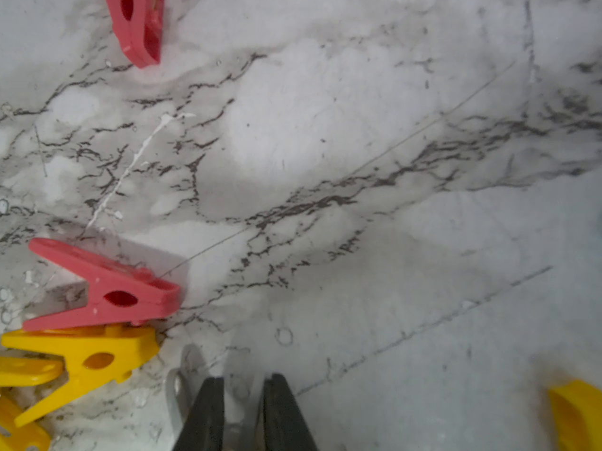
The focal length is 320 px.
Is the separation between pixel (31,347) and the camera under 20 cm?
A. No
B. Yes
B
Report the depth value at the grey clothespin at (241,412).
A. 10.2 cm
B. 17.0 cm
A
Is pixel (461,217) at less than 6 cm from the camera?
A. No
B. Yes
A
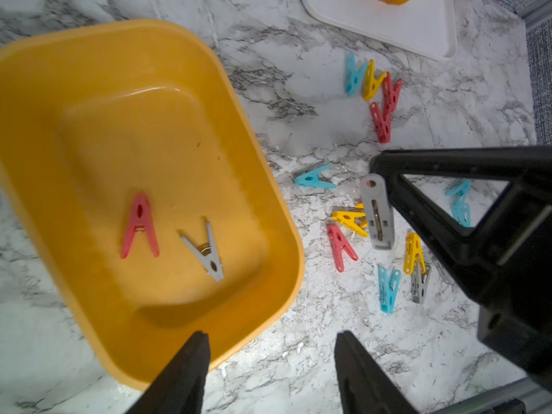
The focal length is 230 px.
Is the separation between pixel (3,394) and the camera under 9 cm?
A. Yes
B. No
B
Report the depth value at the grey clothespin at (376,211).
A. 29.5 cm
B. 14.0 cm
B
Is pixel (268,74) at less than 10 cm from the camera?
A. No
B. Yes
A
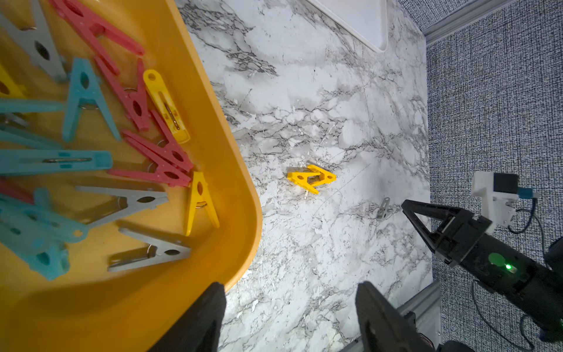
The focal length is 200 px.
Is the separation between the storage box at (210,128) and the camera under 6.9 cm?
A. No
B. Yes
A
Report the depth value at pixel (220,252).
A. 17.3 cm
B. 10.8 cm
A
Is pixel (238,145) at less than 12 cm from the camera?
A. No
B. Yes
A
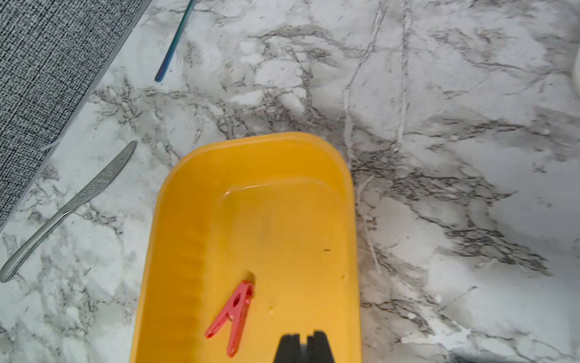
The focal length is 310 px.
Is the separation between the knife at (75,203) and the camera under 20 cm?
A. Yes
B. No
B
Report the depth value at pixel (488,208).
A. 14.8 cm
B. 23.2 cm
B
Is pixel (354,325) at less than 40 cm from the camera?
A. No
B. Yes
B
